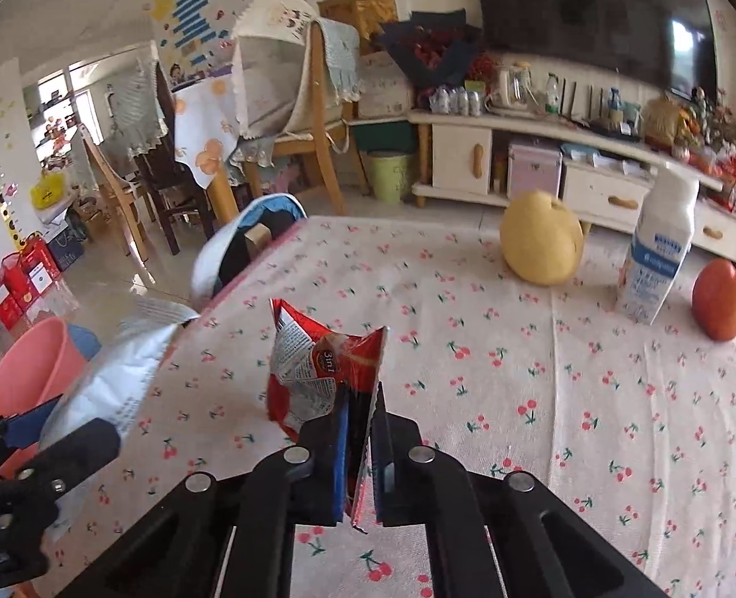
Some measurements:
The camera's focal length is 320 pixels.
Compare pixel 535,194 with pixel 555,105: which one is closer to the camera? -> Pixel 535,194.
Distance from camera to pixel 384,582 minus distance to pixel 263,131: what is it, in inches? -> Approximately -40.5 inches.
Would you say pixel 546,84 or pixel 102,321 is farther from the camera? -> Pixel 102,321.
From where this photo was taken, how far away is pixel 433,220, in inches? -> Approximately 51.2 inches.
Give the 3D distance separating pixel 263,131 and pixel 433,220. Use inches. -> Approximately 31.6 inches.
